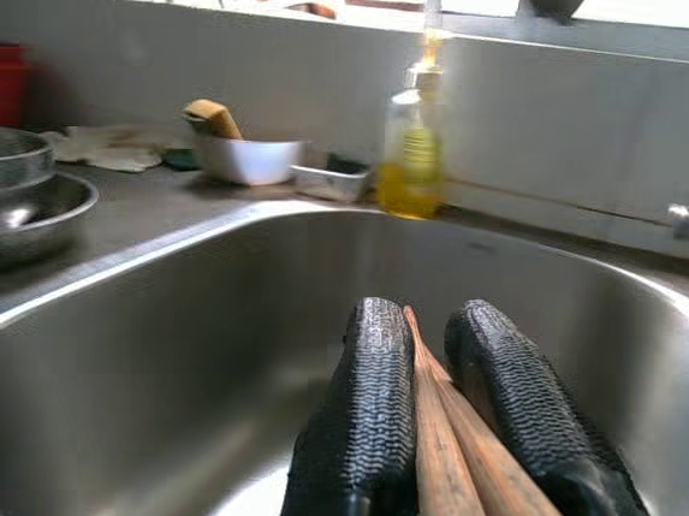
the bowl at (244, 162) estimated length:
0.107 metres
